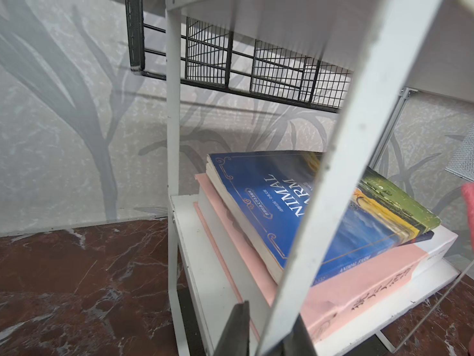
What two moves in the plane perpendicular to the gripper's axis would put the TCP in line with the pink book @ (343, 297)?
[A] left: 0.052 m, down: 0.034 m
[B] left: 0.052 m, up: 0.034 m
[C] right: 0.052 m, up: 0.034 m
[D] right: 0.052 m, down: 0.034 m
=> [D]
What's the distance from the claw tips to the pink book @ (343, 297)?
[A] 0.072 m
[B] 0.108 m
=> [A]
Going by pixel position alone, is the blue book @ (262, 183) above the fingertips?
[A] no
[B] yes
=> [B]
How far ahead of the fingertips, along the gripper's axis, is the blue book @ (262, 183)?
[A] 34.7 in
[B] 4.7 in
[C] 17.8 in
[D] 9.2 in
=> [B]
